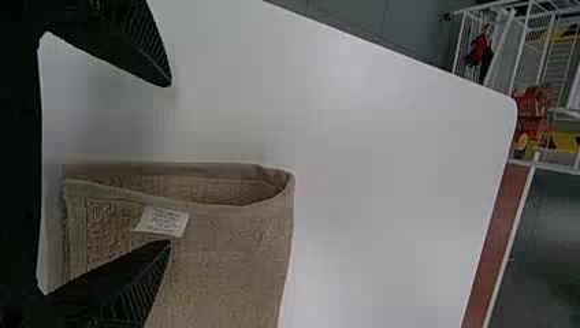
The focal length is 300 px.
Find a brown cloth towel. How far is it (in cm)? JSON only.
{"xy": [222, 287], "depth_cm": 23.3}
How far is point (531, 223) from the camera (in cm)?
274.7
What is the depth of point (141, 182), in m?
0.20
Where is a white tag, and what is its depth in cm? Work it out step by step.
Location: (163, 222)
Edges: (142, 218), (186, 225)
Apparent size = sqrt((186 - 142)^2 + (225 - 218)^2) = 45 px
Real size ≈ 2.9 cm
Depth = focal length * real size / apparent size = 300 * 2.9 / 45 = 19.3 cm
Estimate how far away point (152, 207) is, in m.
0.20
